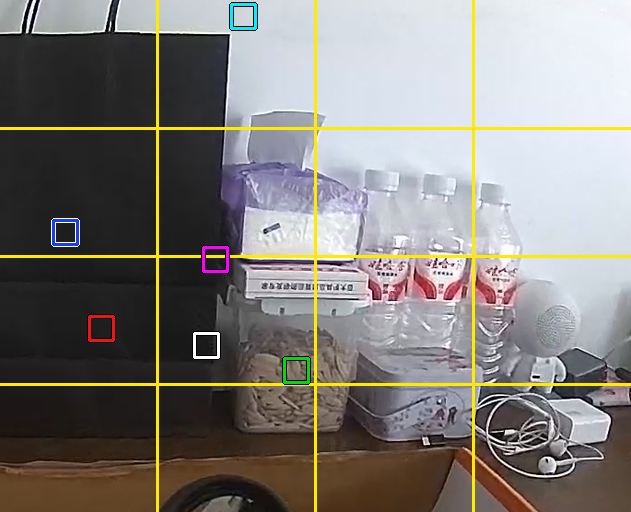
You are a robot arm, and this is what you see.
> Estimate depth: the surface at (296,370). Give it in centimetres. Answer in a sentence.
The estimated depth of the surface at (296,370) from the camera is 56.6 cm.
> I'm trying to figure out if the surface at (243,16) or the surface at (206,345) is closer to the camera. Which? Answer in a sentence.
Of the surface at (206,345) and the surface at (243,16), the one nearer the lens is the surface at (206,345).
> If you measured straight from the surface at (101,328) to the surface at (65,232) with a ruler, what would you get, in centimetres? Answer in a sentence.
A string stretched from the surface at (101,328) to the surface at (65,232) would measure 8.2 cm.
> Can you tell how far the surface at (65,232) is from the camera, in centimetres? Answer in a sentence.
The photo places the surface at (65,232) at a depth of 50.9 cm.
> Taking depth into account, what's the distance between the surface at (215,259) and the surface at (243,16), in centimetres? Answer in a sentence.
The estimated distance from the surface at (243,16) to the surface at (215,259) is 25.1 cm.
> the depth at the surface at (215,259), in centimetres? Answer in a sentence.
Relative to the camera, the surface at (215,259) sits at a depth of 53.4 cm.
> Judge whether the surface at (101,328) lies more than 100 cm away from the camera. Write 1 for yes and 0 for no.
0
